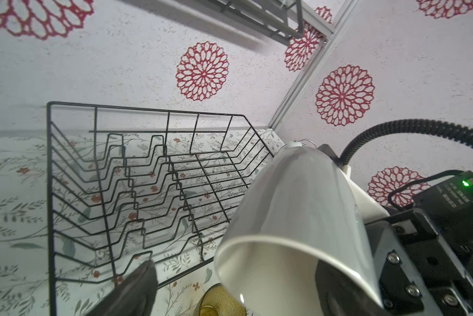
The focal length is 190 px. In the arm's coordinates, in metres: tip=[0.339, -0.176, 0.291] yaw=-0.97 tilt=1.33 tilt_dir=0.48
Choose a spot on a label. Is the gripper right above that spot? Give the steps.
Label: pixel (457, 195)
Going straight down, the gripper lands at: (229, 280)
Gap right in the picture ≈ 0.146 m
Gap up in the picture ≈ 0.048 m
Picture right, in the arm's axes = (cos(yaw), sin(yaw)) = (cos(-0.97), sin(-0.97)) = (0.565, -0.825)
Picture up, in the arm's axes = (-sin(yaw), cos(yaw)) = (0.825, 0.565)
Move = gap right × picture right + gap up × picture up = 0.146 × (0.565, -0.825) + 0.048 × (0.825, 0.565) = (0.122, -0.093) m
New position = tip + move = (0.339, -0.176) + (0.122, -0.093) = (0.461, -0.269) m
Distance to move = √(0.122² + (-0.093)²) = 0.153 m
Lined up (within 0.02 m)? 0.153 ≥ 0.02, so no
